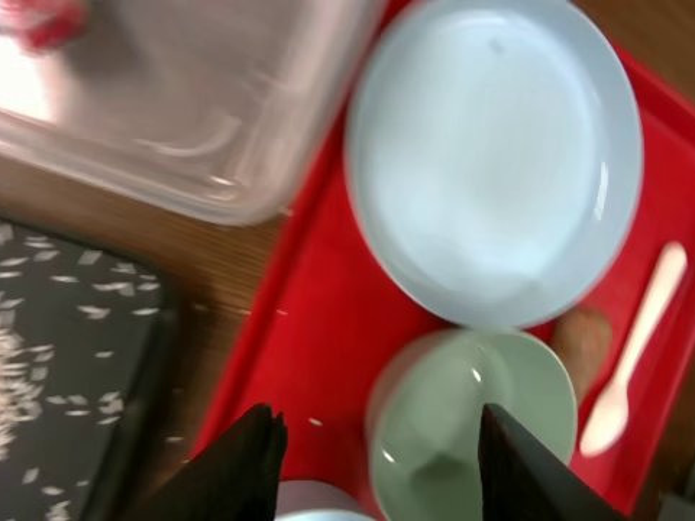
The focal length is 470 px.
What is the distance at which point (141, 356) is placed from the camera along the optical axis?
0.229m

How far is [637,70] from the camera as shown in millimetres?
277

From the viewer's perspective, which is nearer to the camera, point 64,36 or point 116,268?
point 64,36

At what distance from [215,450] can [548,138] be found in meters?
0.265

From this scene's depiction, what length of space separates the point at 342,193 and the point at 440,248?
0.064 metres

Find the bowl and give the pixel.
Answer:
(475, 420)

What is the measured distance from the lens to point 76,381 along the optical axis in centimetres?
22.3

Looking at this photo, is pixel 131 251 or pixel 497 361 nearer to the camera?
pixel 131 251

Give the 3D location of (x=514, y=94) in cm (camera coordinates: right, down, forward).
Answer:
(9.6, -9.5, 26.3)

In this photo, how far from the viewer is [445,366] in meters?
0.272

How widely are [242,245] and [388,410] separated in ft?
0.388

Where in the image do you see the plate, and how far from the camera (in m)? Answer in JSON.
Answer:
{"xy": [498, 159], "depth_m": 0.266}

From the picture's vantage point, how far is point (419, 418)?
0.894 feet

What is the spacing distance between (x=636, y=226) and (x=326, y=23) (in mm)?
237

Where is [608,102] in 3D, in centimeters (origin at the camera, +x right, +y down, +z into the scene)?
(15.7, -9.5, 27.0)

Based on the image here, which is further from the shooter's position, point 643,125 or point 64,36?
point 643,125

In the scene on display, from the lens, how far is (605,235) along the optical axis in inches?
10.98

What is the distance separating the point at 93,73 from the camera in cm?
21.0

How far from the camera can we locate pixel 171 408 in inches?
9.34
